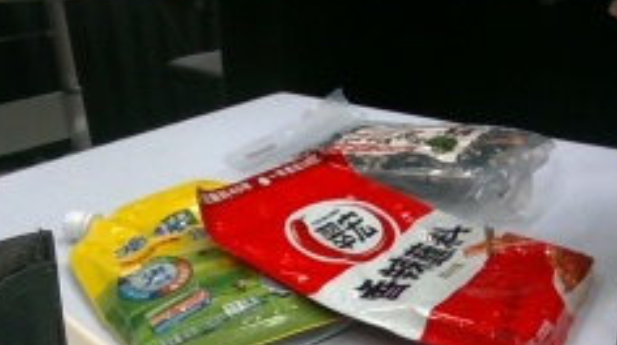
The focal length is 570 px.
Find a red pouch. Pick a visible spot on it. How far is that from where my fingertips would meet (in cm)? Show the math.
Where the fingertips would meet: at (336, 273), depth ≈ 11.4 cm
Red pouch: at (474, 294), depth ≈ 29.2 cm
Ahead = object depth - fingertip depth = 29.2 - 11.4 = 17.8 cm
Right of the fingertips ≈ 8.6 cm
Down from the fingertips ≈ 2.2 cm
Distance = √(ahead² + right² + down²) = √(17.8² + 8.6² + 2.2²) = 19.9 cm
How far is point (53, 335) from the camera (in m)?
0.082
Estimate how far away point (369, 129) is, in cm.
53.0
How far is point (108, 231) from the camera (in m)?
0.383
